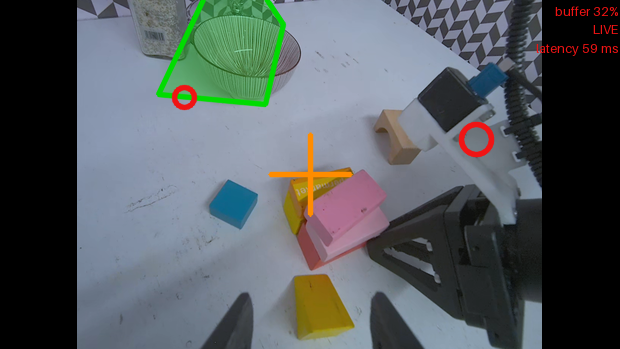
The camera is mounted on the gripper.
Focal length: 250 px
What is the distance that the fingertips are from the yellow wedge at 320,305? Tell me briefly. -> Something like 3.5 inches.
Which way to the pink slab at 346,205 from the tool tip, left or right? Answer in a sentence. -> The answer is right.
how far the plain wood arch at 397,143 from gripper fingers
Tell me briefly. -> About 9.2 inches straight-line.
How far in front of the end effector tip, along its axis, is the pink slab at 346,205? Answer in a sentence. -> That'd be 3.6 inches.
